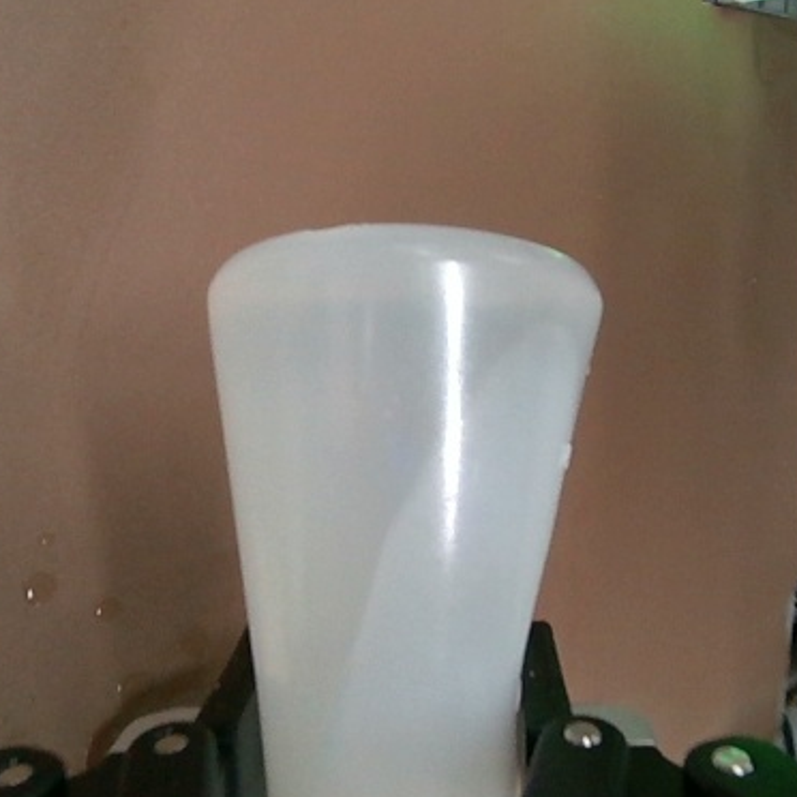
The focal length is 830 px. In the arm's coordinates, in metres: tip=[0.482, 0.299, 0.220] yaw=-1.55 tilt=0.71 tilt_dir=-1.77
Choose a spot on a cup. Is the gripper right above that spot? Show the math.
Cup: at (401, 365)
Spot straight below the gripper: (58, 402)
Error right in the picture: about -0.011 m (measured parallel to the ground, though from here the point appears right of the landing spot)
Error up in the picture: about 0.066 m
Picture right, in the arm's axes = (cos(yaw), sin(yaw)) = (cos(-1.55), sin(-1.55)) = (0.021, -1.000)
Picture up, in the arm's axes = (-sin(yaw), cos(yaw)) = (1.000, 0.021)
Move = error right * picture right + error up * picture up = -0.011 * (0.021, -1.000) + 0.066 * (1.000, 0.021) = (0.066, 0.012) m
New position = tip + move = (0.482, 0.299) + (0.066, 0.012) = (0.548, 0.311) m
Distance to move = sqrt(0.066^2 + 0.012^2) = 0.067 m
Lined up (within 0.02 m)? 0.067 >= 0.02, so no
